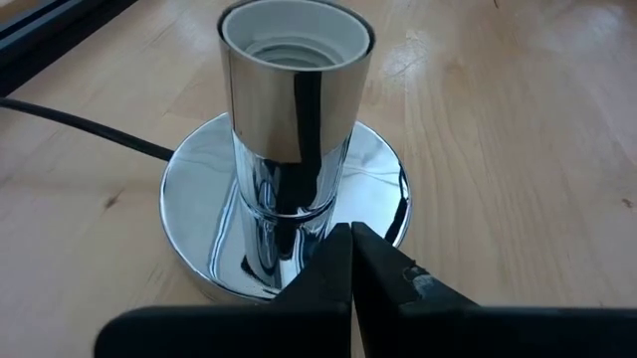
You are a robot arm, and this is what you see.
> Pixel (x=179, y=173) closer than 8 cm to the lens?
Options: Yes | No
No
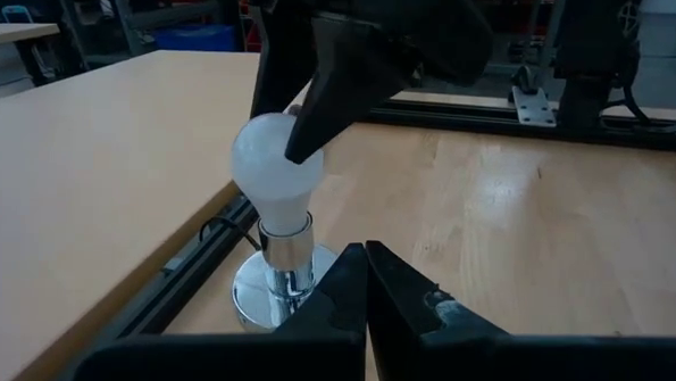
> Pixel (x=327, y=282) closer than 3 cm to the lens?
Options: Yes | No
No
